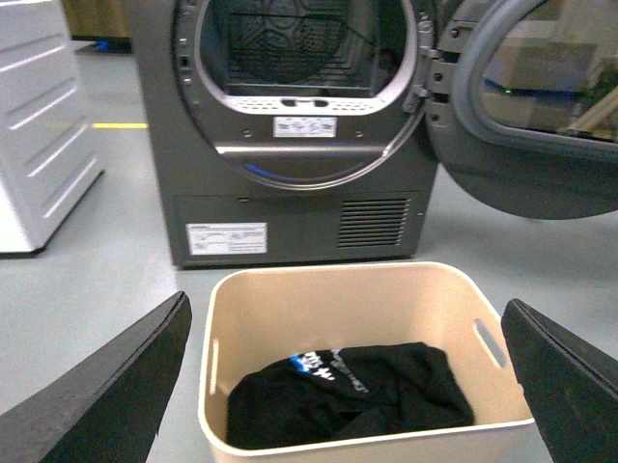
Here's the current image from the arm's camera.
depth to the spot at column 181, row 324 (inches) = 4
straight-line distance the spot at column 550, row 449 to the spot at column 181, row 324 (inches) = 3
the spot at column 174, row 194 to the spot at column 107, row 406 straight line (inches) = 32
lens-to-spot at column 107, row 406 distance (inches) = 3
